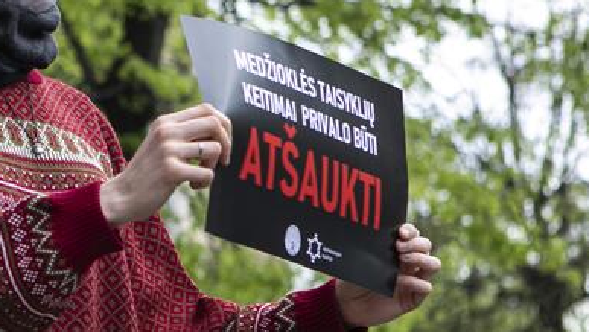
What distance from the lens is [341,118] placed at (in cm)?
356

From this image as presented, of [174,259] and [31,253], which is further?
[174,259]

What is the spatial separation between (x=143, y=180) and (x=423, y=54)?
12845mm

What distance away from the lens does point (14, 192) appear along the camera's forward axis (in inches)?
125

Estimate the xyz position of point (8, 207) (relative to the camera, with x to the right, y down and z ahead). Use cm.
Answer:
(-40, 6, 313)

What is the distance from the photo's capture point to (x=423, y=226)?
16671mm

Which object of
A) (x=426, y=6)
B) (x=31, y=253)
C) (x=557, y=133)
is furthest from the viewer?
(x=557, y=133)

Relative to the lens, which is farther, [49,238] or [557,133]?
[557,133]

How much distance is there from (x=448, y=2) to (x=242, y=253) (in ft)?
7.65

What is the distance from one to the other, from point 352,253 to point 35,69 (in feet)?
1.85

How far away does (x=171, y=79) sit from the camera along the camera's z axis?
1440cm

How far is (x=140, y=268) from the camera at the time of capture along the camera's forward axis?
3.49 meters

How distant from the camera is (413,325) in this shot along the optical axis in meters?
21.1

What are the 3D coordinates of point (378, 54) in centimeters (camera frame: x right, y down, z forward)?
(56, -74, 1499)

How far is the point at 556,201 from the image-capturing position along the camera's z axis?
21.8 meters

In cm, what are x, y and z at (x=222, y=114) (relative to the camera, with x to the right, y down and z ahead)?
(-10, -7, 313)

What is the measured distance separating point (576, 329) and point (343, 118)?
19.6 metres

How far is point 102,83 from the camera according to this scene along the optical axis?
586 inches

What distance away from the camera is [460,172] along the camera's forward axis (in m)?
16.1

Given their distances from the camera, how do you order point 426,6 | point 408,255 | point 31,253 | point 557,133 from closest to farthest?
point 31,253 < point 408,255 < point 426,6 < point 557,133

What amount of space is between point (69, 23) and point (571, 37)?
424 centimetres

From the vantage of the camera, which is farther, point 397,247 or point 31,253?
point 397,247

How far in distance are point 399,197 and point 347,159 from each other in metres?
0.14
